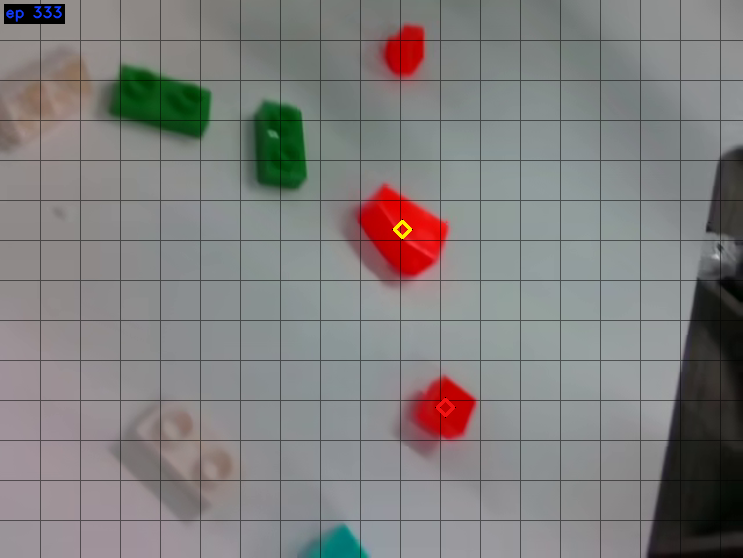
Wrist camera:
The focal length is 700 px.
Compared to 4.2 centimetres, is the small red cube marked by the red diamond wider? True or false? False
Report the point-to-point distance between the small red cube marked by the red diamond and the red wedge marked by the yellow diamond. Around 6.7 centimetres, point to point.
